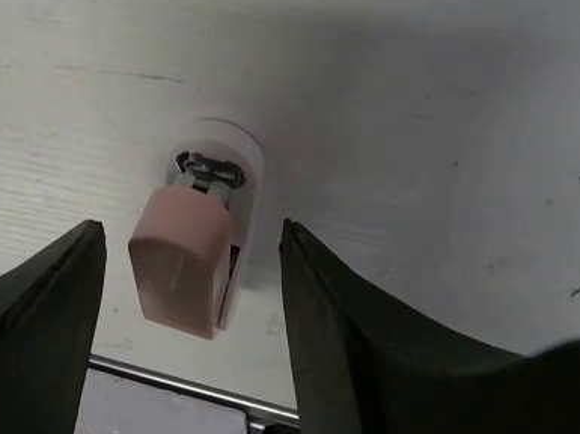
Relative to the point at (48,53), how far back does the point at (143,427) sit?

The camera's distance to the point at (143,427) is greater than its distance to the point at (48,53) by 15.6 cm.

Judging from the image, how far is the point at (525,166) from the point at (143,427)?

The estimated distance from the point at (143,427) to the point at (525,166) is 24.0 cm.

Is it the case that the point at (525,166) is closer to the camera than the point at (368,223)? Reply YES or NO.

YES

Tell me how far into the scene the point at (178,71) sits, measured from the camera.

Seen from the camera, the point at (178,71) lies at a depth of 14.7 cm.

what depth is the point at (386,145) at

From the look of it, the point at (386,145) is 15.0 cm from the camera.

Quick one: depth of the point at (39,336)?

Looking through the camera, the point at (39,336) is about 9.1 cm away.

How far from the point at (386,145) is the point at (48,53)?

The 3D distance between the point at (48,53) and the point at (386,145) comes to 9.3 cm.

